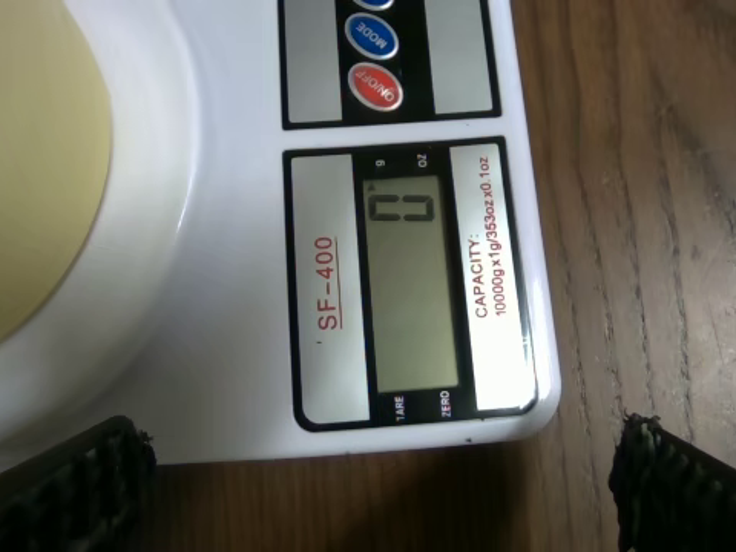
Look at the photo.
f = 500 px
Operator: If you measured from the camera, how much farther would point [581, 276] be than point [57, 124]? Report lengths in cm.
Robot: 3.9 centimetres
